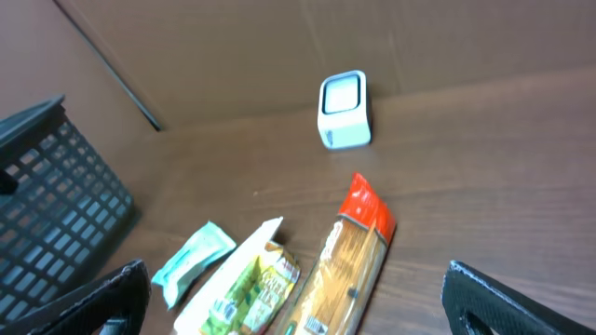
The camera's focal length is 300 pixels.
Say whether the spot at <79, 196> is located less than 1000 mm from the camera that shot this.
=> yes
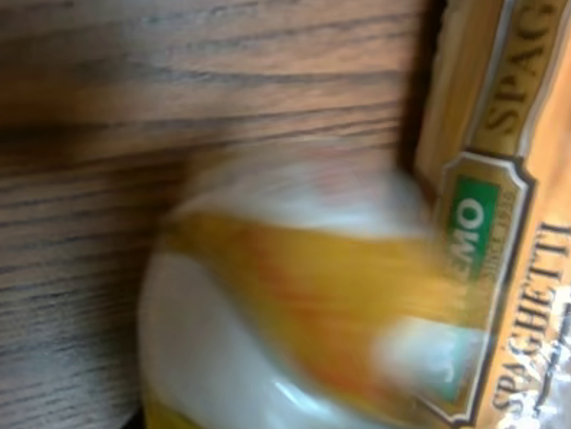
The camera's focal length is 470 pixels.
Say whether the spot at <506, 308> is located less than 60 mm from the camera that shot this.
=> no
